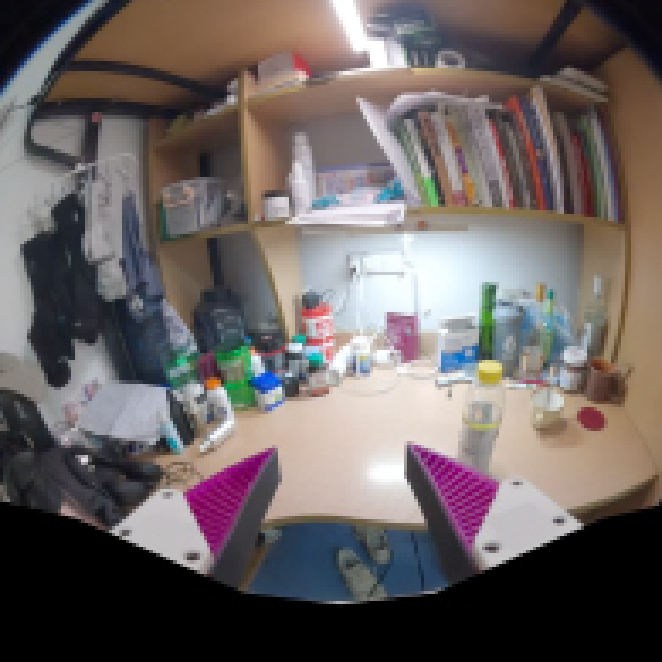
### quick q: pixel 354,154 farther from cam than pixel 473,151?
yes

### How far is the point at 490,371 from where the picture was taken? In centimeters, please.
38.5 cm

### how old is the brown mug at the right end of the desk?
Can't tell from a photo

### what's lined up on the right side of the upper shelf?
a row of books

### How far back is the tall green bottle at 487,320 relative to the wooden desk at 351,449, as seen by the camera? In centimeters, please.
21.8 cm

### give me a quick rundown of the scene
A cluttered wooden desk with shelves above it, seen between two gripper fingers with magenta ridged pads. Bottles, jars and cups line the back of the desk, and books fill the right side of the shelf. Clothes hang on the left, and a pair of shoes sits on the blue floor below.

